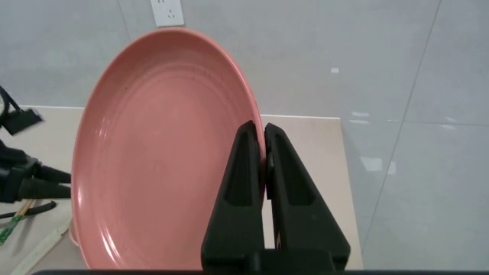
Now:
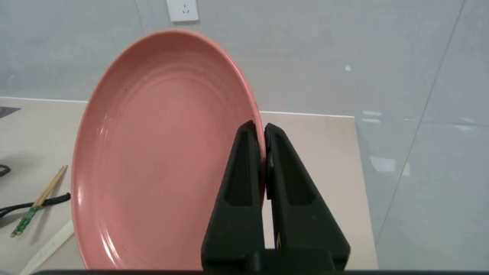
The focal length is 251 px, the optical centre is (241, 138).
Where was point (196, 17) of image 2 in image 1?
[182, 22]
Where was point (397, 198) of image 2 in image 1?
[384, 197]
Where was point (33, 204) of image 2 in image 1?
[15, 214]
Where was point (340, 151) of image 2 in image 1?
[326, 152]
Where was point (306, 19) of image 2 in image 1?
[290, 23]
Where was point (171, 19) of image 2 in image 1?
[157, 24]
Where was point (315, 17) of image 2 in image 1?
[299, 22]
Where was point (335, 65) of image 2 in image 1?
[320, 68]
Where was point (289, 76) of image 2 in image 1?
[275, 79]
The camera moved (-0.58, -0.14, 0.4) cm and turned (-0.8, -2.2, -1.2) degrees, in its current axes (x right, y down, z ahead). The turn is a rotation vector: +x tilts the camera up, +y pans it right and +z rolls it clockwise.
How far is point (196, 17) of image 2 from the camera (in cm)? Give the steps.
Match in image 1: (182, 22)
Lens distortion: small
With the camera's turn undone = (182, 22) rotated by (0.8, 2.2, 1.2) degrees = (194, 18)
Disparity in x = 194 - 196 = -2 px, too small to triangulate
Depth: about 67.6 cm
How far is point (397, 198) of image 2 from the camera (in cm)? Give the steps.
Match in image 1: (384, 197)
Lens distortion: small
With the camera's turn undone = (384, 197) rotated by (0.8, 2.2, 1.2) degrees = (395, 198)
Disparity in x = 395 - 397 = -2 px, too small to triangulate
Depth: about 81.7 cm
